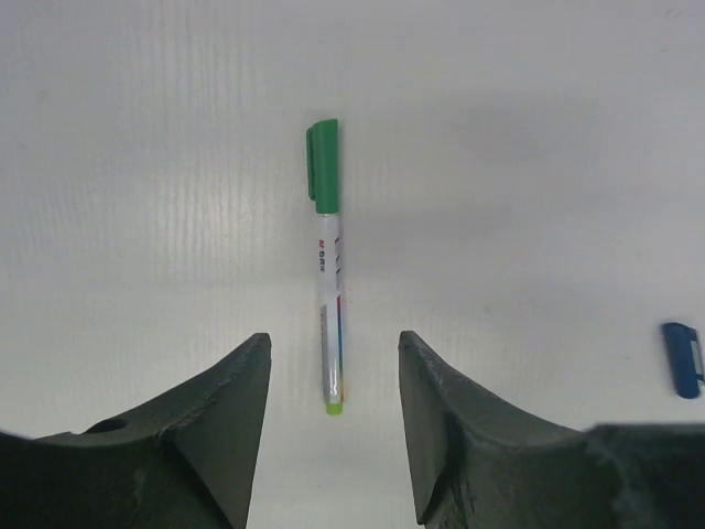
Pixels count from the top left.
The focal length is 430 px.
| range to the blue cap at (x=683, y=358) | 22.0 cm |
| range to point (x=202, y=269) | 20.4 cm |
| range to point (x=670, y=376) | 23.0 cm |
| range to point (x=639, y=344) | 22.6 cm |
